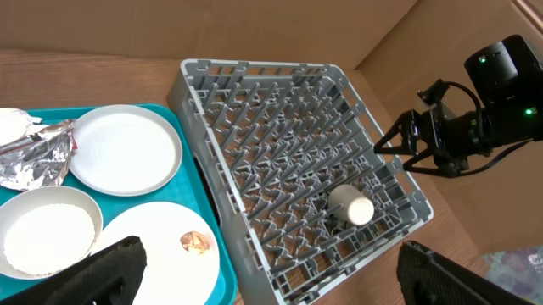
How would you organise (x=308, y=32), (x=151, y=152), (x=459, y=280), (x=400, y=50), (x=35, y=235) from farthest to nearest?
(x=400, y=50)
(x=308, y=32)
(x=151, y=152)
(x=35, y=235)
(x=459, y=280)

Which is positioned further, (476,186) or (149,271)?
(476,186)

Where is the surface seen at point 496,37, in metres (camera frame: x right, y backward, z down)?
(0.617, -0.750, -0.318)

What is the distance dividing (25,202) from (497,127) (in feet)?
2.04

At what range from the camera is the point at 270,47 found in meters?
0.77

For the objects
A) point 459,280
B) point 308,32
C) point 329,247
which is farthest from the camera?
point 308,32

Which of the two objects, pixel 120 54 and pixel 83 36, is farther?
pixel 120 54

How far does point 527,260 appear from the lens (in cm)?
79.5

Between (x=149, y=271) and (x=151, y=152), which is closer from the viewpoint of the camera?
(x=149, y=271)

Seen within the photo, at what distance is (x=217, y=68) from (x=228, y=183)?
285 mm

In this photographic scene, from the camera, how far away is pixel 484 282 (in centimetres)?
6.5

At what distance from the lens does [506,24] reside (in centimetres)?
73.2

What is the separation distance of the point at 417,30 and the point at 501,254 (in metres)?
0.75

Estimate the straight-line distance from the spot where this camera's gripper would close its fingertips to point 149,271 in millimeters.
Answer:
397

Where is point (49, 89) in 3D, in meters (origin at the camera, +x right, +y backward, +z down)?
(-0.402, -0.492, -0.116)

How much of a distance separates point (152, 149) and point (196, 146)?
0.08m

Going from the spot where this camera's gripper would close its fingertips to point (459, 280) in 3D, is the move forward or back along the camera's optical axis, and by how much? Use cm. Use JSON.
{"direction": "back", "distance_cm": 2.9}

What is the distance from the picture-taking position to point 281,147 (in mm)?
601

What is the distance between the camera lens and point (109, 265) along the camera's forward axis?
0.07 meters

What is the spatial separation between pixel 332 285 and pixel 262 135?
1.113ft

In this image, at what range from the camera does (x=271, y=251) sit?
522mm

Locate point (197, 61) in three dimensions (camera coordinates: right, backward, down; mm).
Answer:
(-152, -556, -186)

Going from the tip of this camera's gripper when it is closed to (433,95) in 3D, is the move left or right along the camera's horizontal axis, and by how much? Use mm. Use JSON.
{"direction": "right", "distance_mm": 256}

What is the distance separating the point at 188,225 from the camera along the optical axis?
470 millimetres

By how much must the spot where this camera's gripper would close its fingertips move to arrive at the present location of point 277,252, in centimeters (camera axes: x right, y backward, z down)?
(1.1, -42.2, 15.4)

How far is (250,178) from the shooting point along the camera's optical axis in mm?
561

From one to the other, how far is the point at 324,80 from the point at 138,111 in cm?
53.3
